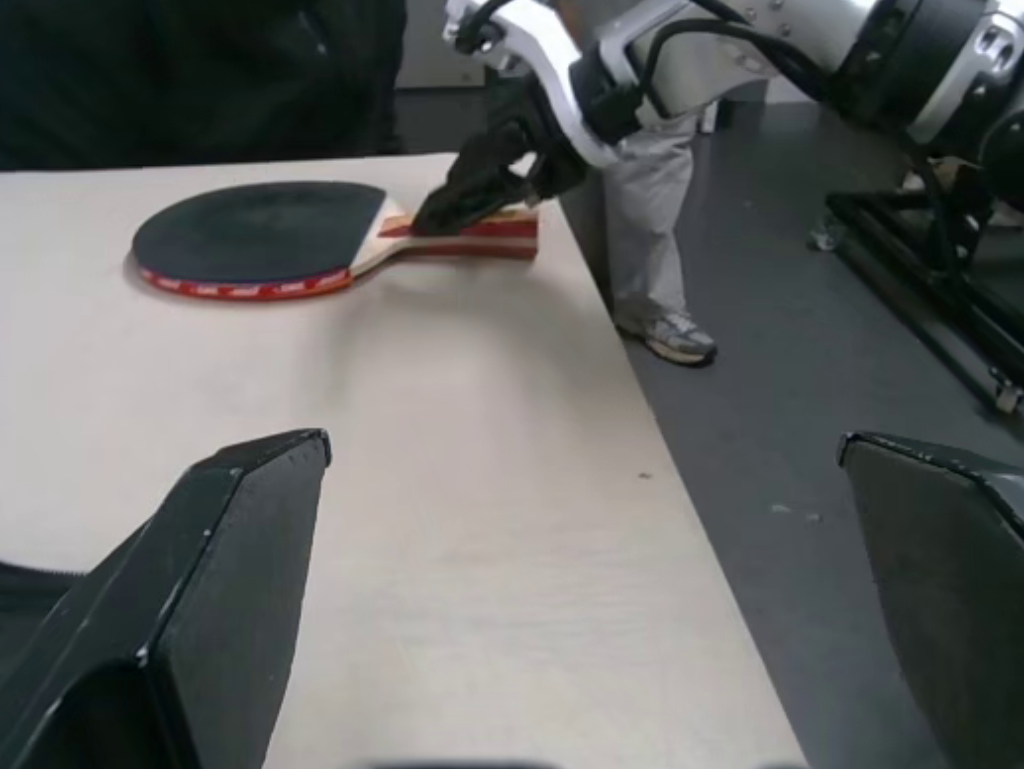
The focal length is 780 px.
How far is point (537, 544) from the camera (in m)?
0.283
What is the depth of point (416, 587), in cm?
26.5
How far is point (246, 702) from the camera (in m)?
0.072
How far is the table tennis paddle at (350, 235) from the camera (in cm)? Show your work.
Real span ≈ 24.2 cm
Edges: (133, 252), (536, 221)
Apparent span = √((536 − 133)² + (252 − 221)²) = 404 px
Depth = focal length × real span ÷ apparent span = 780 × 24.2 ÷ 404 = 46.7 cm
